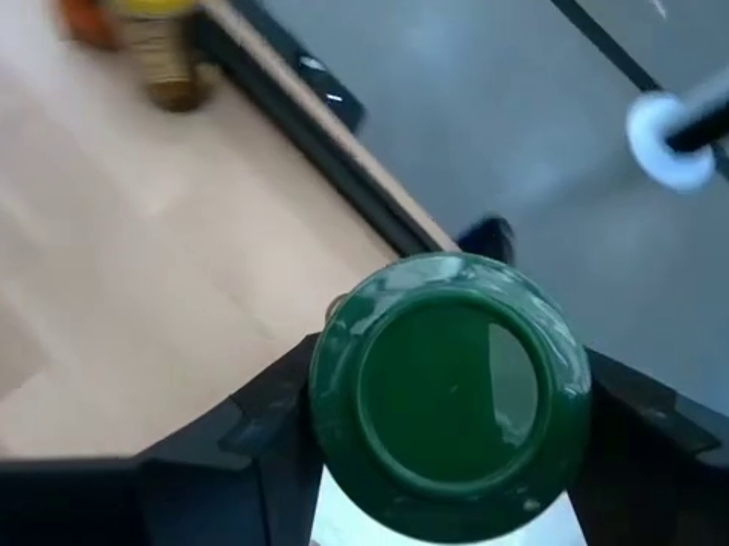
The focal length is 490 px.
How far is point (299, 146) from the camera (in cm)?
33.8
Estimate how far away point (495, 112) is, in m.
1.381
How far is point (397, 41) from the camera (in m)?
1.362
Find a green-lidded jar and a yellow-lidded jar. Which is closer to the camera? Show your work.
Green-lidded jar: pixel (451, 381), depth ≈ 7.6 cm
Yellow-lidded jar: pixel (175, 59), depth ≈ 27.2 cm
Depths: 7.6 < 27.2
Closer to the camera: green-lidded jar
